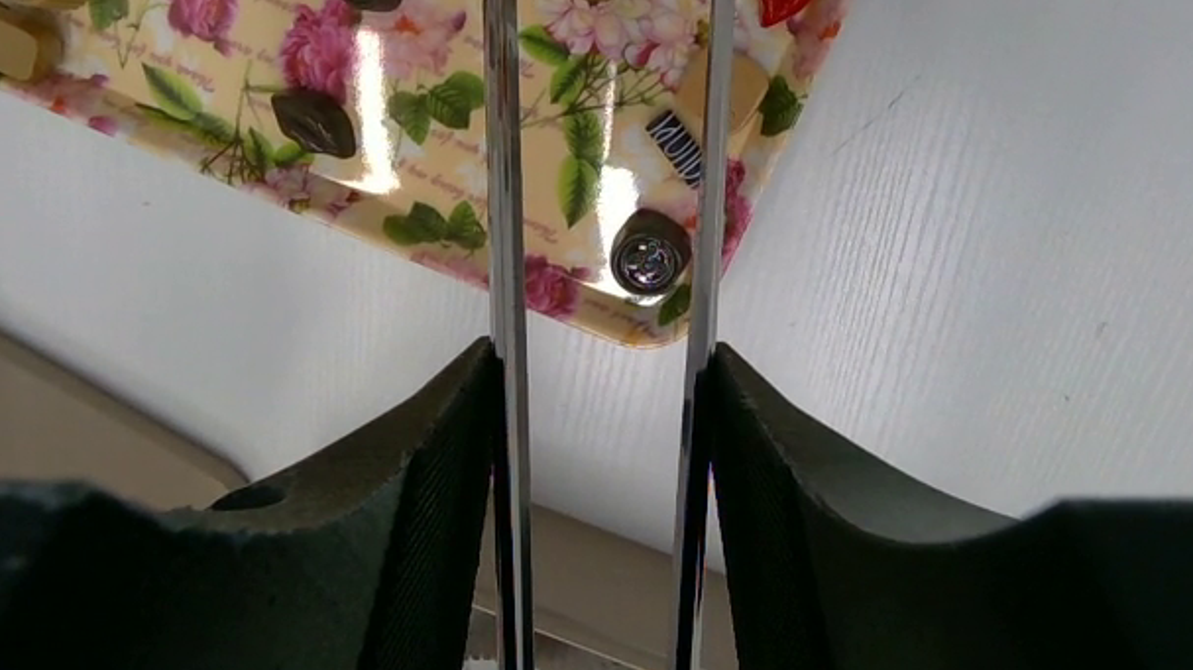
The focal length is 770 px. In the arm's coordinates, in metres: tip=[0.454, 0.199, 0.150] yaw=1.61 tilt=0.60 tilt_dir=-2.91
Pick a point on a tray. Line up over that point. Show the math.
Tray: at (209, 16)
Spot straight below the gripper: (654, 215)
Error right in the image ≈ -0.157 m
Error up in the image ≈ 0.065 m
Image right, in the arm's axes = (cos(yaw), sin(yaw)) = (cos(1.61), sin(1.61)) = (-0.039, 0.999)
Image up, in the arm's axes = (-sin(yaw), cos(yaw)) = (-0.999, -0.039)
Move = error right · image right + error up · image up = -0.157 · (-0.039, 0.999) + 0.065 · (-0.999, -0.039) = (-0.059, -0.159) m
New position = tip + move = (0.454, 0.199) + (-0.059, -0.159) = (0.395, 0.040) m
Distance to move = √((-0.059)² + (-0.159)²) = 0.170 m
Lined up already (within 0.02 m)? 0.170 ≥ 0.02, so no
